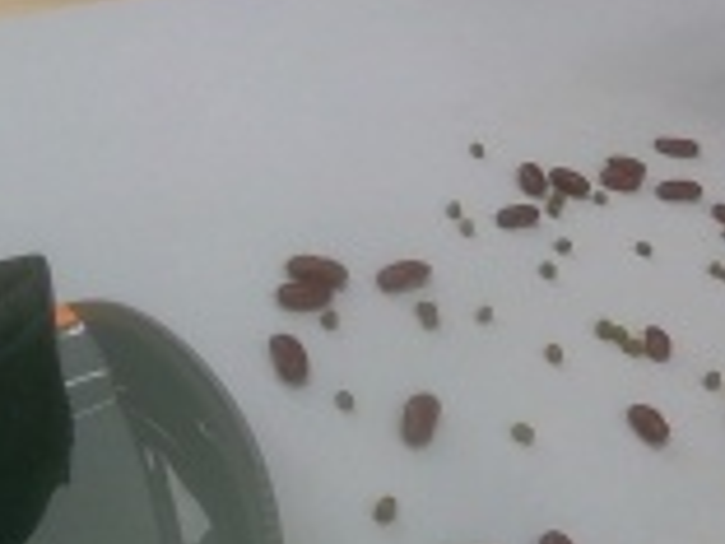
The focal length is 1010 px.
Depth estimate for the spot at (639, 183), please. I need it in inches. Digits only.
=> 13.8
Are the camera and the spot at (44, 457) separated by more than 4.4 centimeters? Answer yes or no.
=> Yes
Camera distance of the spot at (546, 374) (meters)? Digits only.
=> 0.266
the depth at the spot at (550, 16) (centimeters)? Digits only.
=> 46.7
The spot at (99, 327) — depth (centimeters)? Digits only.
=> 24.4
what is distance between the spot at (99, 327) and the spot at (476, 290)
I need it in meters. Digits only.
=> 0.106
